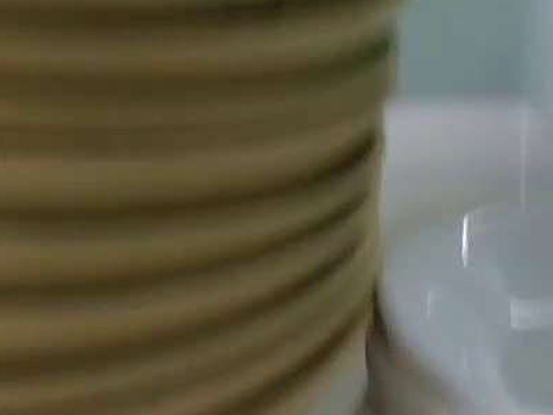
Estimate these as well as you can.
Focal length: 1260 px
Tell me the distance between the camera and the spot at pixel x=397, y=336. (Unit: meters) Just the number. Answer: 0.309
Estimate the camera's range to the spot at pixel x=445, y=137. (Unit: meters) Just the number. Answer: 0.630
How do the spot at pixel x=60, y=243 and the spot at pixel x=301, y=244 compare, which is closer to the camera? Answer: spot at pixel x=60, y=243
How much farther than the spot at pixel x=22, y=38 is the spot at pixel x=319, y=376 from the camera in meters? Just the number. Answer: 0.069
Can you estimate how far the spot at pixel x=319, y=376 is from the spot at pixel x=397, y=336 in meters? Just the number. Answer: 0.031
